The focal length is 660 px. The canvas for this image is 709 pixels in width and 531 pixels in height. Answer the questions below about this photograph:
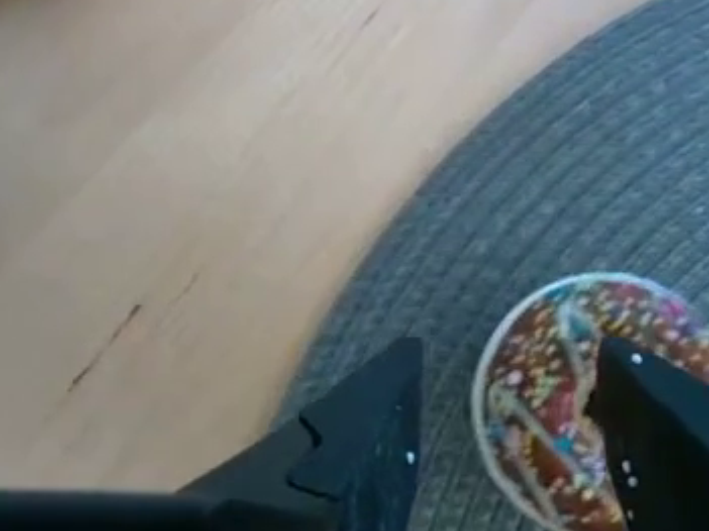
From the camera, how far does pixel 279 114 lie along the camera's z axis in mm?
144

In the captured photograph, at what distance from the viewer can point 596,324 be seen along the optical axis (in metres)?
0.11

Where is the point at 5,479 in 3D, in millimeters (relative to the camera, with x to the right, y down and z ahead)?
(-67, 42, 136)

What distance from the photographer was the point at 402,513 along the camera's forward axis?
0.09 m

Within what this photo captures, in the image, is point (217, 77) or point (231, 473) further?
point (217, 77)

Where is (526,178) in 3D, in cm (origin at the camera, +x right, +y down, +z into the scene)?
(3.7, -1.9, 13.7)

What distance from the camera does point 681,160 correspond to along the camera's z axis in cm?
13.6

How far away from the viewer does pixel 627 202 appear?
13.5 cm

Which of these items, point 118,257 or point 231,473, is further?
point 118,257

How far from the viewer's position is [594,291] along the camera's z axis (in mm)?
116

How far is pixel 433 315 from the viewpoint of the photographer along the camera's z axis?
0.13 m

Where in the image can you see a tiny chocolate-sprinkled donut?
(590,398)

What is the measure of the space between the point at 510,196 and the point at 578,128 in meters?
0.02

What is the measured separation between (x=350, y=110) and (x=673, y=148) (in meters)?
0.07

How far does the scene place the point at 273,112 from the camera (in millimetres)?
144

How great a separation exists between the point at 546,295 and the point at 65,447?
3.87 inches

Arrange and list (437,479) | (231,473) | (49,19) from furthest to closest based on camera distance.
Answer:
(49,19) → (437,479) → (231,473)

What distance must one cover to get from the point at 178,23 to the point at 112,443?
90mm
